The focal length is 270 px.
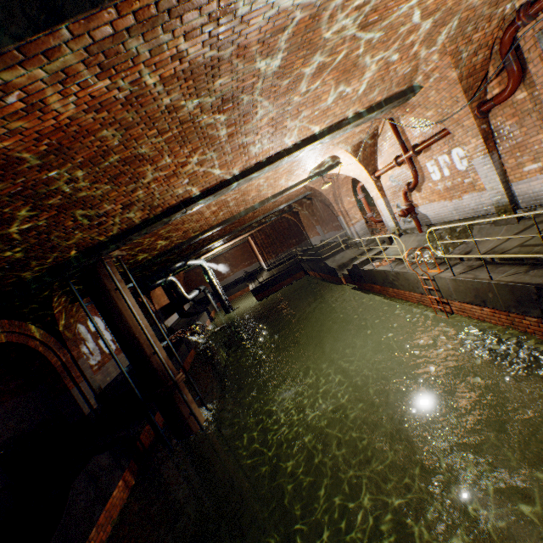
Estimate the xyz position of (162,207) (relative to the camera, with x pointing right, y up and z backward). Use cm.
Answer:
(-224, 131, -557)

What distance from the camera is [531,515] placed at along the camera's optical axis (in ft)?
19.2

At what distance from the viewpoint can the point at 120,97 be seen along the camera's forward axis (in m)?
2.61

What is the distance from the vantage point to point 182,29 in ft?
7.00

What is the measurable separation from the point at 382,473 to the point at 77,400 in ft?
35.6

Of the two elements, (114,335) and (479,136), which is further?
(114,335)

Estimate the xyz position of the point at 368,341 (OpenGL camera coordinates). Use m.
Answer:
(5.38, -3.87, -15.02)

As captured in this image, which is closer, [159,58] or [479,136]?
[159,58]

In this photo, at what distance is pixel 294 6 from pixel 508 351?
7.64 metres

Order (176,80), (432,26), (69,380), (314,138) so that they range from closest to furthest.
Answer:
(176,80), (432,26), (314,138), (69,380)

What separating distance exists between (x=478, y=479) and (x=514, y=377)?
114 inches

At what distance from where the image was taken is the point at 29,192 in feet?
11.2

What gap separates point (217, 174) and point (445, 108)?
5.73 meters

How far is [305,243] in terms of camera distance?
26.3 m

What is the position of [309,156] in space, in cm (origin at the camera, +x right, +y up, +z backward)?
(128, 389, -920)

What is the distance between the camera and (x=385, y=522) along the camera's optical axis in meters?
7.25

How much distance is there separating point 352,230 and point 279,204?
4597mm

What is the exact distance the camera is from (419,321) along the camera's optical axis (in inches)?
366

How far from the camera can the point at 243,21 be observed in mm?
2426

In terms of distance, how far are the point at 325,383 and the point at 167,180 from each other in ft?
44.3

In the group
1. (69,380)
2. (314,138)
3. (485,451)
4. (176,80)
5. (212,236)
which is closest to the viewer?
(176,80)

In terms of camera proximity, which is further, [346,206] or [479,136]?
[346,206]

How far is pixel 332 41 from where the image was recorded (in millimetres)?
3592
